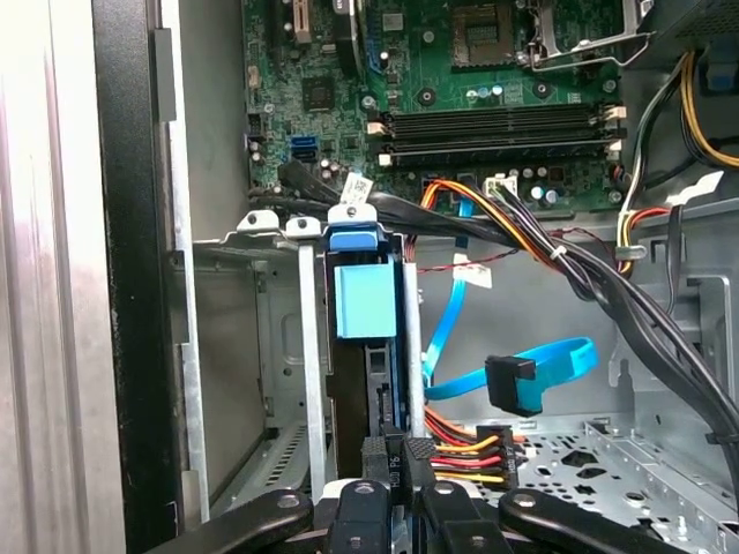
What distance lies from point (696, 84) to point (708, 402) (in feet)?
0.746

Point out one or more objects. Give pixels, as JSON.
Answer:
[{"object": "blue data cable", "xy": [542, 369]}]

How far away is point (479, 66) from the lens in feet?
0.976

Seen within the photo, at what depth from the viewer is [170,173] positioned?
155mm

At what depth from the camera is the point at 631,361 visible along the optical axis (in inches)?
10.06

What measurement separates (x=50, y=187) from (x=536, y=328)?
1.198 feet

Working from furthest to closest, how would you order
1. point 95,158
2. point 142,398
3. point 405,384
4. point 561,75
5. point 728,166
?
point 95,158, point 561,75, point 728,166, point 405,384, point 142,398

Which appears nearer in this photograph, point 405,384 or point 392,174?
point 405,384

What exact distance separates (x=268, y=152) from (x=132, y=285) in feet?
0.582

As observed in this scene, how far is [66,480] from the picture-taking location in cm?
33.6

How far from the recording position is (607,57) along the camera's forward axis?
10.91 inches

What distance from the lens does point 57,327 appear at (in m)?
0.334

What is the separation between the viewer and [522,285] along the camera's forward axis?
31.8 cm

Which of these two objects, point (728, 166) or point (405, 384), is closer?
point (405, 384)

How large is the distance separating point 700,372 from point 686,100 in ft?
0.563

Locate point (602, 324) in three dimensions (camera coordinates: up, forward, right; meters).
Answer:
(-0.029, 0.314, 0.162)

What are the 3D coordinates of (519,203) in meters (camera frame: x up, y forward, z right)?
(0.044, 0.254, 0.085)

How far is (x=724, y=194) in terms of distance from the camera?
209 mm
